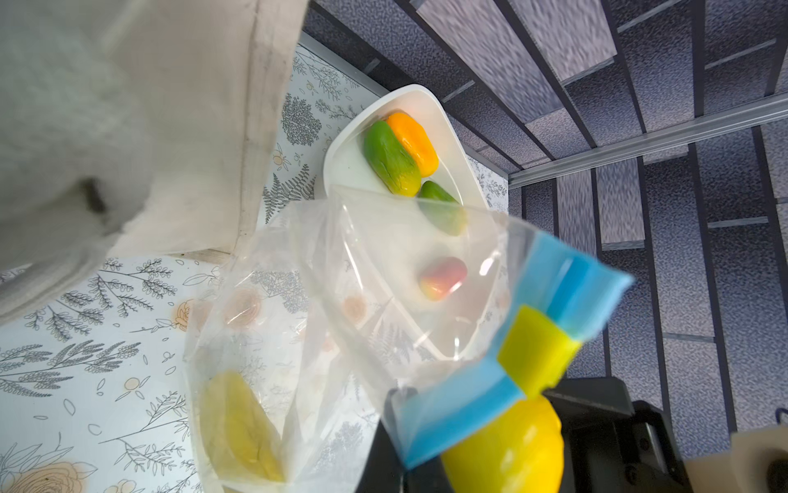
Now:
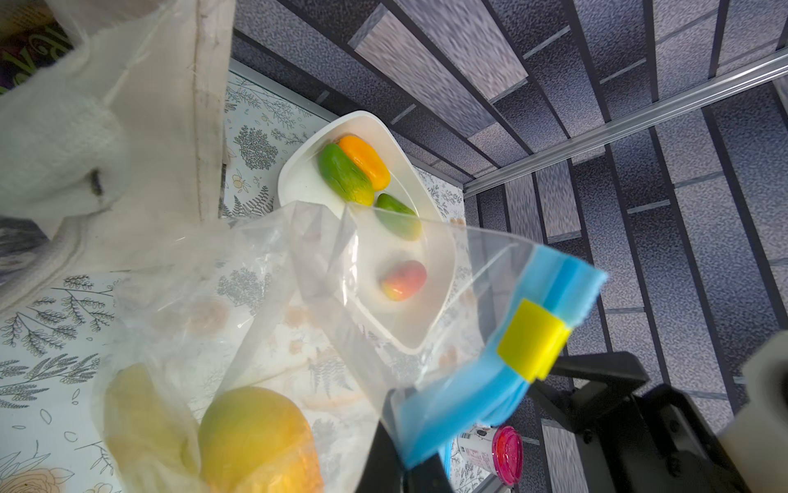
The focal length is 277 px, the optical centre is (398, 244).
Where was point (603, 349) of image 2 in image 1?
[654, 375]
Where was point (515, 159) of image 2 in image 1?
[574, 152]
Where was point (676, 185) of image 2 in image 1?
[780, 200]
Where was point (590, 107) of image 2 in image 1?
[682, 97]
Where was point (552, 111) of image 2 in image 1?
[633, 100]
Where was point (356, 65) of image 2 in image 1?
[415, 29]
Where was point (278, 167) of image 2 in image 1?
[322, 144]
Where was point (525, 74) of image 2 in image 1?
[613, 52]
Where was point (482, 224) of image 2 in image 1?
[525, 220]
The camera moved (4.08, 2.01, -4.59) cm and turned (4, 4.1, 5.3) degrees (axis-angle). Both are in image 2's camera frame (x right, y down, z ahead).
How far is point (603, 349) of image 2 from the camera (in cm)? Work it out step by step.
Same point in image 1: (654, 375)
Lens distortion: small
Without the rotation = (654, 375) rotated by (-4, -4.1, -5.3) degrees = (638, 367)
Parallax in x = 638 − 603 = 35 px
Pixels from centre = 638 − 398 = 240 px
Depth = (focal length × move right − pixels from centre × move ahead) / parallax = (277 × 4.08 − 240 × (-4.59)) / 35 = (1130.16 − (-1101.6)) / 35 = 2231.76 / 35 = 63.8 cm
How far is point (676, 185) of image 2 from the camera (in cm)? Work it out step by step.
Same point in image 1: (780, 200)
Lens distortion: small
Without the rotation = (780, 200) rotated by (-4, -4.1, -5.3) degrees = (720, 192)
Parallax in x = 720 − 676 = 44 px
Pixels from centre = 720 − 398 = 322 px
Depth = (focal length × move right − pixels from centre × move ahead) / parallax = (277 × 4.08 − 322 × (-4.59)) / 44 = (1130.16 − (-1477.98)) / 44 = 2608.14 / 44 = 59.3 cm
